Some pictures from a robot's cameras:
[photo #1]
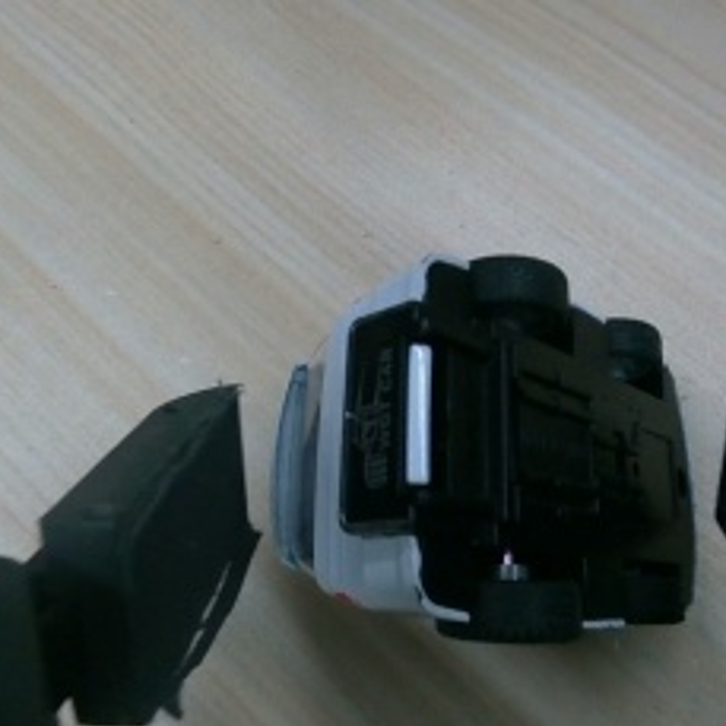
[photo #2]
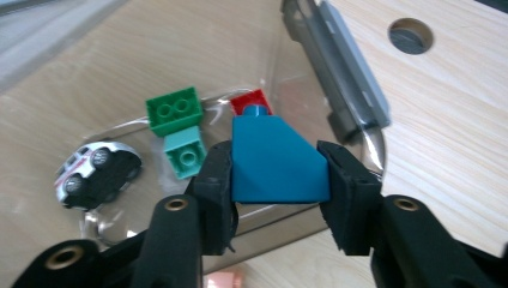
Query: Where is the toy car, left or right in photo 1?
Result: right
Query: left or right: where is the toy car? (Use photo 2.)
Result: left
